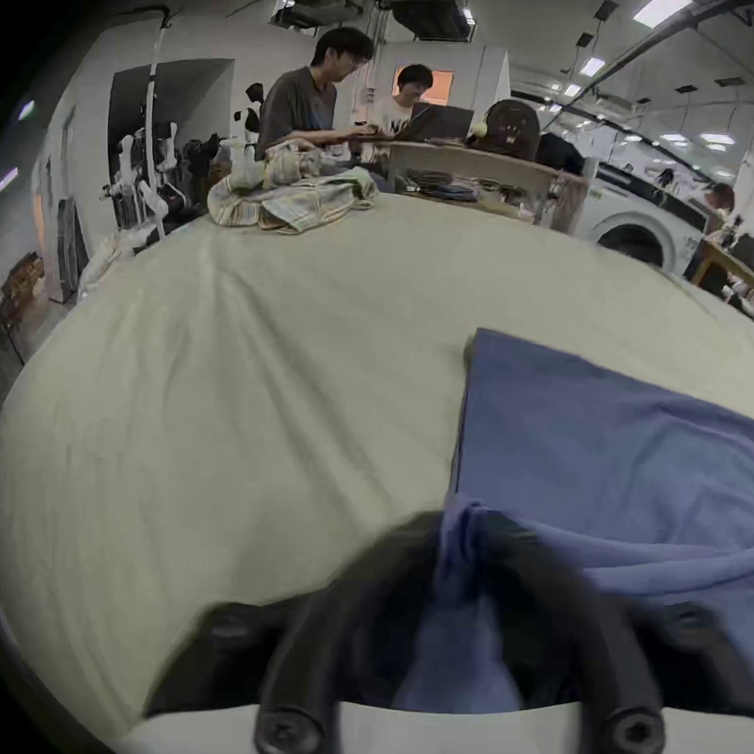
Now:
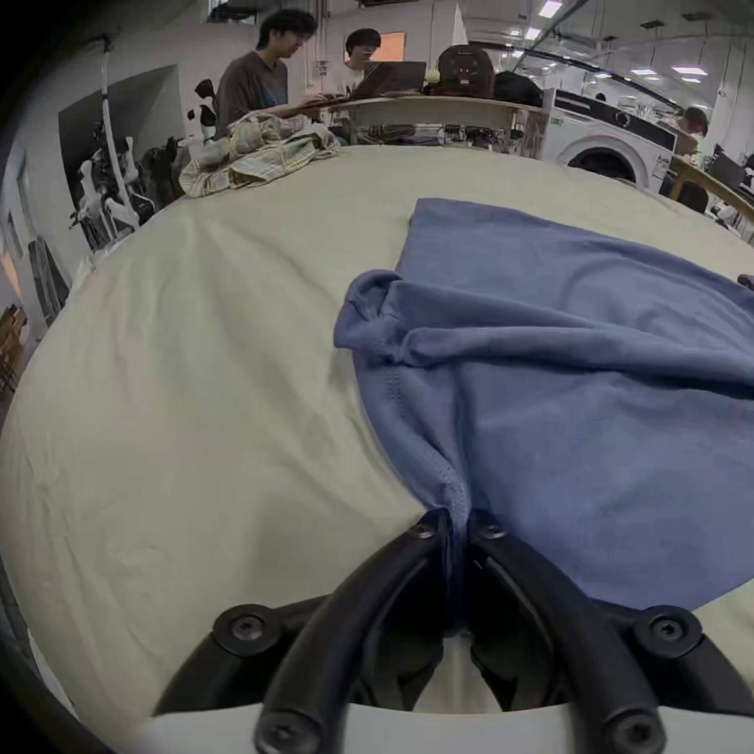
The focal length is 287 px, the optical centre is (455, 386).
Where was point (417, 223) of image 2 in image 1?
[478, 372]
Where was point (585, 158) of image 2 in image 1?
[618, 233]
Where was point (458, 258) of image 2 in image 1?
[525, 438]
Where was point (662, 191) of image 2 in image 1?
[687, 273]
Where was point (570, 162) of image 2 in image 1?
[602, 239]
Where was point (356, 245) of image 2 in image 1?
[406, 394]
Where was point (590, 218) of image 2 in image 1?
[642, 348]
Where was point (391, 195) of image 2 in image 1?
[440, 298]
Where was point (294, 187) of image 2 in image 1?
[327, 252]
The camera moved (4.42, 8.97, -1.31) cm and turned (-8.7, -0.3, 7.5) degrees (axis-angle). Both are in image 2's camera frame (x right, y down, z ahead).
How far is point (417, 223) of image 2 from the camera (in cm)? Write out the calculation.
Same point in image 1: (478, 372)
Lens distortion: too large to triangulate
Depth by eye ≈ 20.6 cm
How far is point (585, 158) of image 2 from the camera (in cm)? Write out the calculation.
Same point in image 1: (618, 233)
Lens distortion: too large to triangulate
Depth by eye ≈ 87.4 cm
